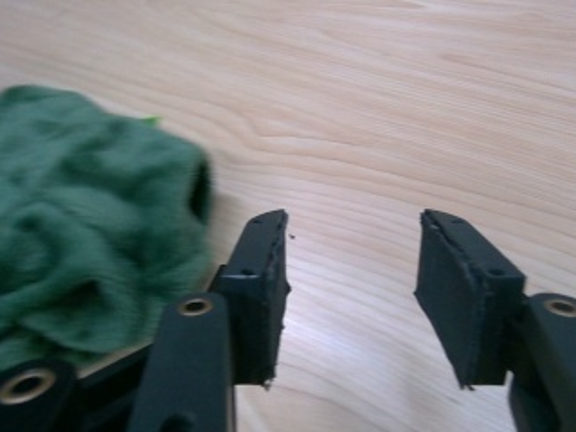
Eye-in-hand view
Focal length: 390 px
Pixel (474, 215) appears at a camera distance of 172 millimeters.
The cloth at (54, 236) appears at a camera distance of 162 millimeters.
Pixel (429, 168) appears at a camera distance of 193 millimeters.
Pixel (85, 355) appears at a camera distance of 167 millimeters.
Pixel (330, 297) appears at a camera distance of 165 millimeters.
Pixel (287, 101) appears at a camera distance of 249 millimeters.
